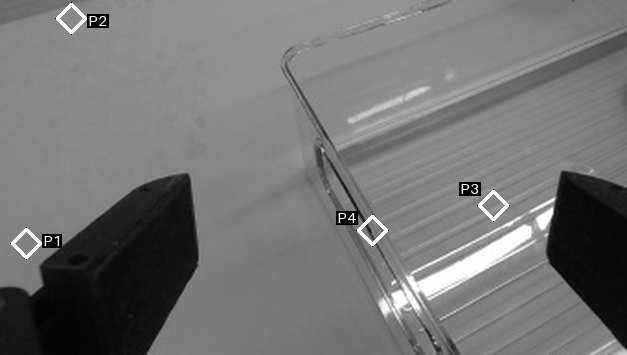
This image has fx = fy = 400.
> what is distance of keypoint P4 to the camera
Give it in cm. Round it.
12
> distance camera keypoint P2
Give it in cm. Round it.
31
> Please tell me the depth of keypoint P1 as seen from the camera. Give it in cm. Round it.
21
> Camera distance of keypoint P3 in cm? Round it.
20
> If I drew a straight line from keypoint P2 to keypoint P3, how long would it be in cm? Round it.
33
